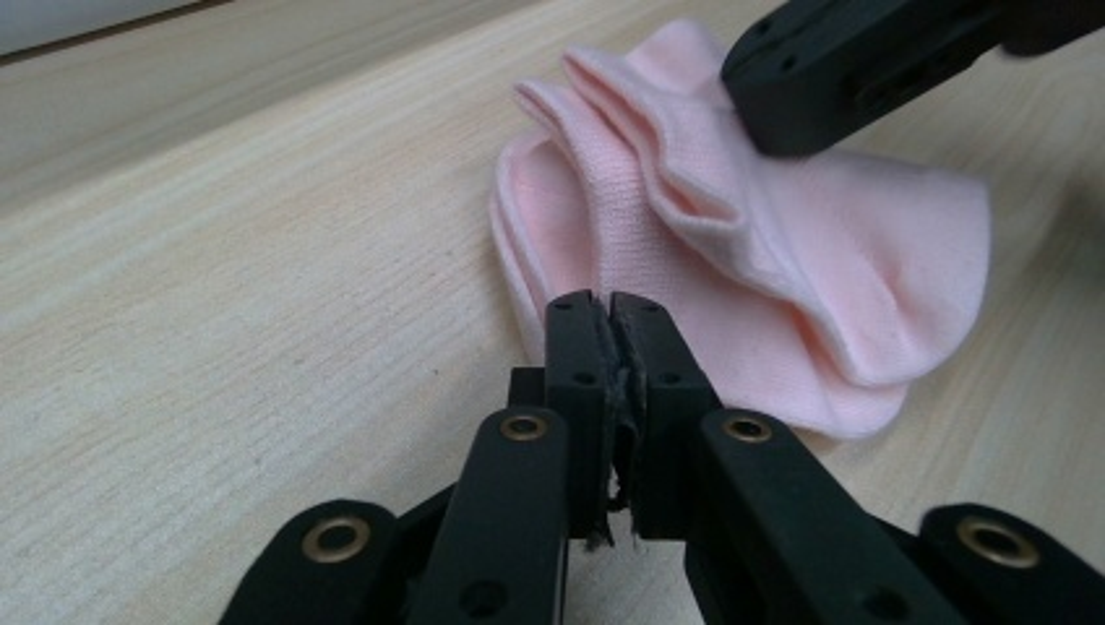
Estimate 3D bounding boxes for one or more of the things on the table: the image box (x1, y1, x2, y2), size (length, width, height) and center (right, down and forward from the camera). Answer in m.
- pink cloth: [490, 21, 988, 438], [0.098, 0.070, 0.038], [0.034, -0.015, 0.117] m

